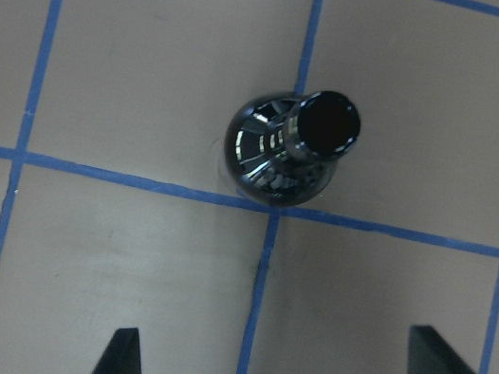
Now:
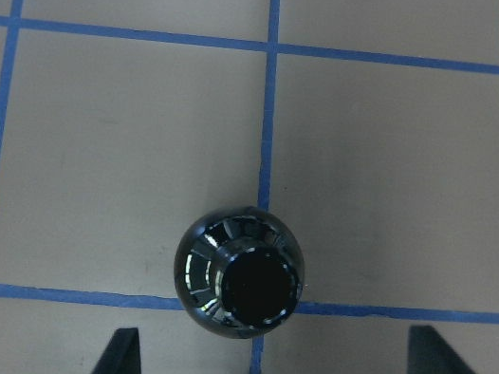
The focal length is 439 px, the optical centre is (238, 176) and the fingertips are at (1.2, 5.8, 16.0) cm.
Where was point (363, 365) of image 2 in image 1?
[361, 274]
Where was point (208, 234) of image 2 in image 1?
[257, 113]
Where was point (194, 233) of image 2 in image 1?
[242, 114]
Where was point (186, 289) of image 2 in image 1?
[235, 160]
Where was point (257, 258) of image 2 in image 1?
[327, 103]
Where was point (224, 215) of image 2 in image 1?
[271, 98]
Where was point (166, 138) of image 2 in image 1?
[212, 39]
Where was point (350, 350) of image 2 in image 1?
[351, 259]
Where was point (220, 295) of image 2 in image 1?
[296, 131]
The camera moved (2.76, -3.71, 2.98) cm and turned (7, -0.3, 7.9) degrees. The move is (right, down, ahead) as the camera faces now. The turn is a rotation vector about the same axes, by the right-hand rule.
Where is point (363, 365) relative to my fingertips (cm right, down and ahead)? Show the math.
In image 1: (361, 274)
Lens distortion: small
Without the rotation = (361, 274) rotated by (-7, 0.3, -7.9) degrees = (384, 313)
Shift in y = 313 - 365 = -52 px
Pixels from centre = 313 - 176 = 137 px
Depth = (focal length · move down - pixels from centre · move ahead) / shift = (439 · (-3.71) - 137 · 2.98) / (-52) = (-1628.69 - 408.26) / (-52) = -2036.95 / (-52) = 39.2 cm
Right of the camera = (x - centre x) · depth / focal length = (363 - 238) · 39.2 / 439 = 11.2 cm
Down from the camera = (y - centre y) · depth / focal length = (365 - 176) · 39.2 / 439 = 16.9 cm
From the fingertips = (right, down, depth) - fingertips = (11.2, 16.9, 39.2) - (1.2, 5.8, 16.0) = (10.0, 11.1, 23.2) cm
If I closed now, would that point be between the fingertips? no
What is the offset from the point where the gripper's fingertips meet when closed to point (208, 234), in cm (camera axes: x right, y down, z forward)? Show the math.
In image 1: (257, 113)
Lens distortion: small
Without the rotation = (257, 113) rotated by (-7, 0.3, -7.9) degrees = (254, 165)
Shift in y = 165 - 234 = -69 px
Pixels from centre = 165 - 176 = -11 px
Depth = (focal length · move down - pixels from centre · move ahead) / shift = (439 · (-3.71) - (-11) · 2.98) / (-69) = (-1628.69 - (-32.78)) / (-69) = -1595.91 / (-69) = 23.1 cm
Right of the camera = (x - centre x) · depth / focal length = (208 - 238) · 23.1 / 439 = -1.6 cm
Down from the camera = (y - centre y) · depth / focal length = (234 - 176) · 23.1 / 439 = 3.1 cm
From the fingertips = (right, down, depth) - fingertips = (-1.6, 3.1, 23.1) - (1.2, 5.8, 16.0) = (-2.8, -2.7, 7.1) cm
If I closed now, would that point be between the fingertips? no
